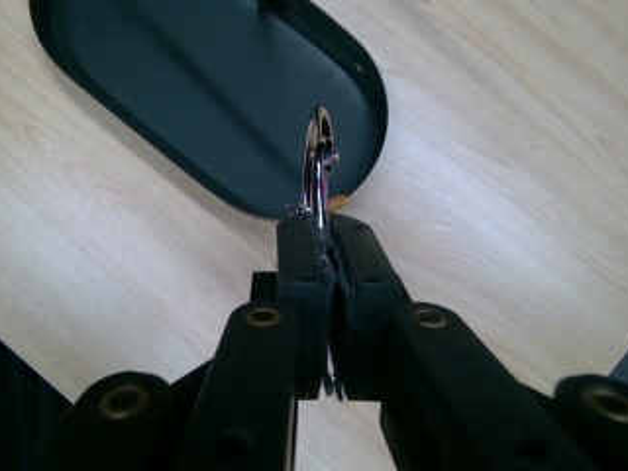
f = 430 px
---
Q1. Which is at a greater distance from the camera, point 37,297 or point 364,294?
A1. It's point 37,297.

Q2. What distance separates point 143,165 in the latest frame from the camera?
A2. Estimated at 13.0 inches.

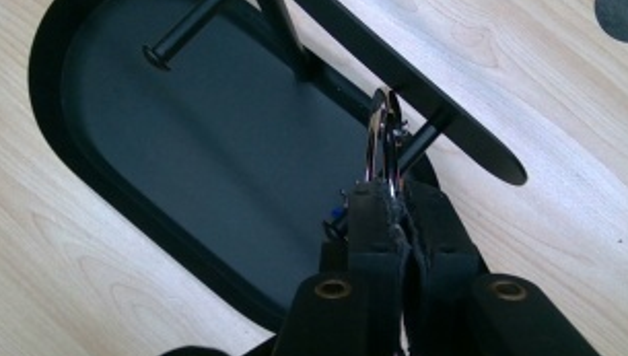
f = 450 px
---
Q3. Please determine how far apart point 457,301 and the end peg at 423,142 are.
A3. 1.5 inches or so.

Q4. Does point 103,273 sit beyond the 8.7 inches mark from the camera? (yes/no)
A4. Yes.

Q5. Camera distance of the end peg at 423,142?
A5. That's 3.9 inches.

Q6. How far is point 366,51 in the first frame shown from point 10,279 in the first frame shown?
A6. Just about 12.9 inches.

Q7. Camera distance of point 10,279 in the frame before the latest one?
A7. It's 12.6 inches away.

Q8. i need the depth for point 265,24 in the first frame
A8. About 13.3 inches from the camera.

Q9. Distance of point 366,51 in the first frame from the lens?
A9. I'd say 12.6 inches.

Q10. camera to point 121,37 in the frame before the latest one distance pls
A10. It's about 13.1 inches away.

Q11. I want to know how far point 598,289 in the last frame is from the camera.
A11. Roughly 10.9 inches.

